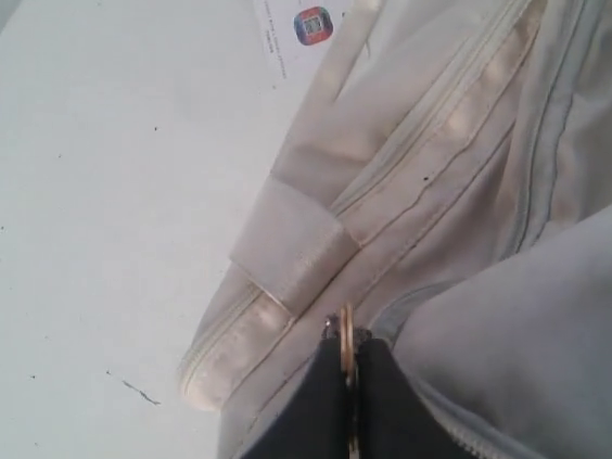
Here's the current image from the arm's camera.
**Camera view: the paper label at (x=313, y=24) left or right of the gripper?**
The lateral correction needed for the paper label at (x=313, y=24) is to the left.

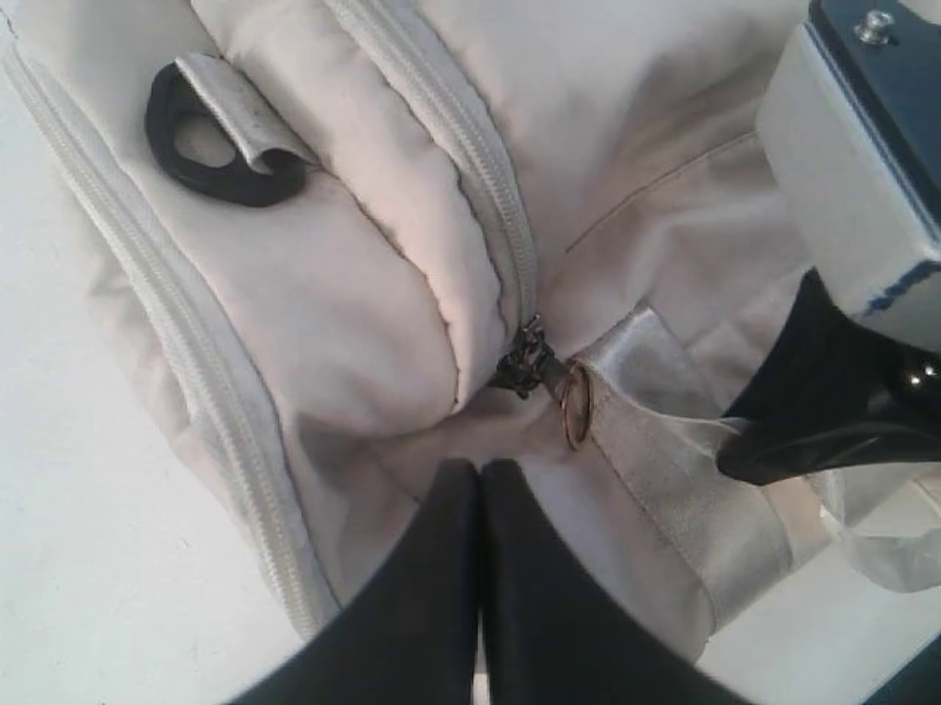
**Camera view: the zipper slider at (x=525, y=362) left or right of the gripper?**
The lateral correction needed for the zipper slider at (x=525, y=362) is to the right.

